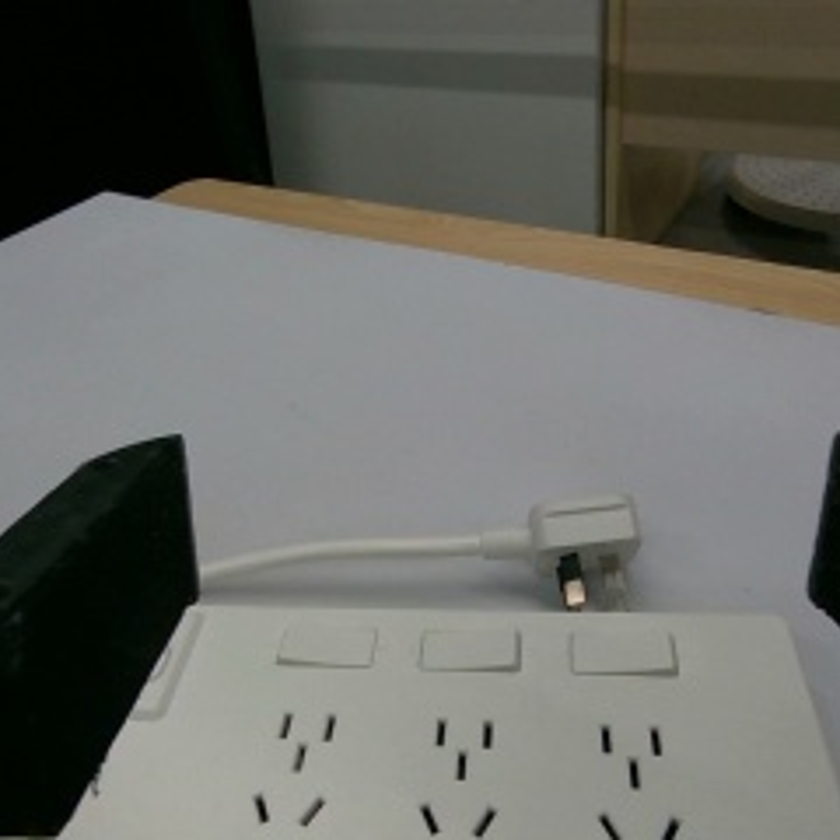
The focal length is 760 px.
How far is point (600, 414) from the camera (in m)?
0.347
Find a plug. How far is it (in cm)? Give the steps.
Pixel: (586, 533)
Opposite edges: (533, 561), (633, 549)
Apparent size = sqrt((633 - 533)**2 + (561 - 549)**2) = 101 px
True size ~ 3.4 cm
Depth = focal length * true size / apparent size = 760 * 3.4 / 101 = 25.6 cm
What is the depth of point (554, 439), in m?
0.337
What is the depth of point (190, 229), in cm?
58.3
